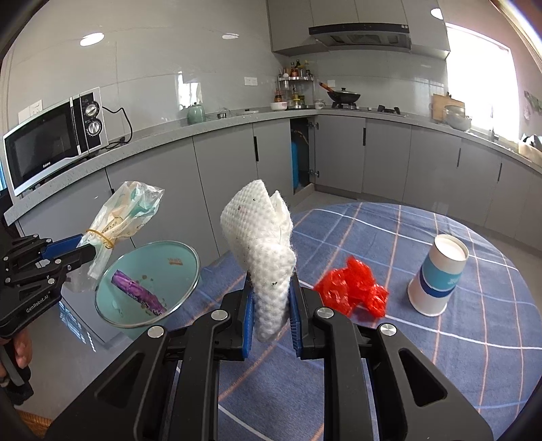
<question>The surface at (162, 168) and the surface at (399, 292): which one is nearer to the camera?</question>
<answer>the surface at (399, 292)</answer>
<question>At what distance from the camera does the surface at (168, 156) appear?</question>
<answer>about 74.9 cm</answer>
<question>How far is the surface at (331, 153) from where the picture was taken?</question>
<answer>about 172.9 cm</answer>
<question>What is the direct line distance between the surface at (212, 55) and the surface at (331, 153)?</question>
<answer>about 133.6 cm</answer>
